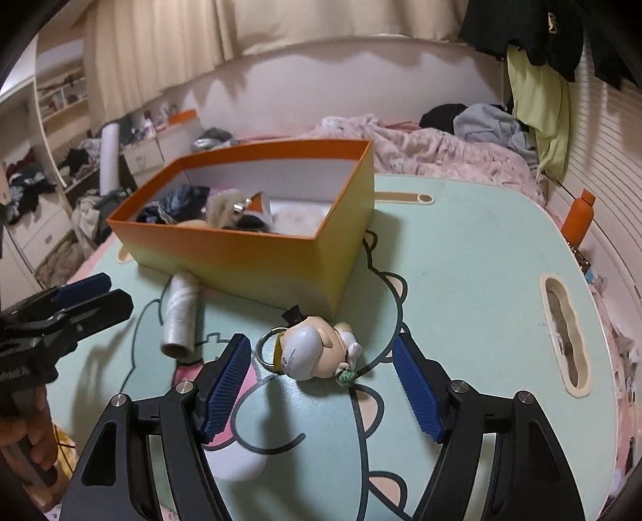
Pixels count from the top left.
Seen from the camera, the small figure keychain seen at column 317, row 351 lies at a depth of 110mm.
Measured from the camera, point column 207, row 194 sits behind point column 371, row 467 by 148mm.
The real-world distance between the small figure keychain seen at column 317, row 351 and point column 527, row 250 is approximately 201mm.
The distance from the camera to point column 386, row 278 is 171mm.
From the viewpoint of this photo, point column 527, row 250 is 163mm away.
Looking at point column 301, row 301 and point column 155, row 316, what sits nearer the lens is point column 301, row 301.
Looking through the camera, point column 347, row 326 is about 127mm away.
